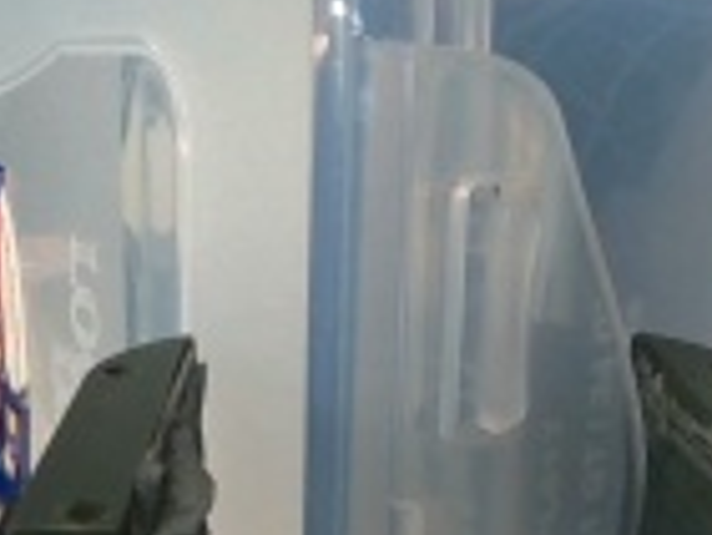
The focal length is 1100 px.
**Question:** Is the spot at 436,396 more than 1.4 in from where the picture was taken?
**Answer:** yes

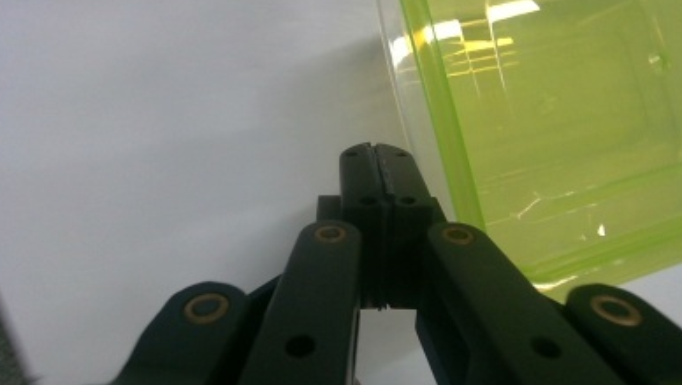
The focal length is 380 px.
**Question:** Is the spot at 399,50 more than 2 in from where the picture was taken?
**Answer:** yes

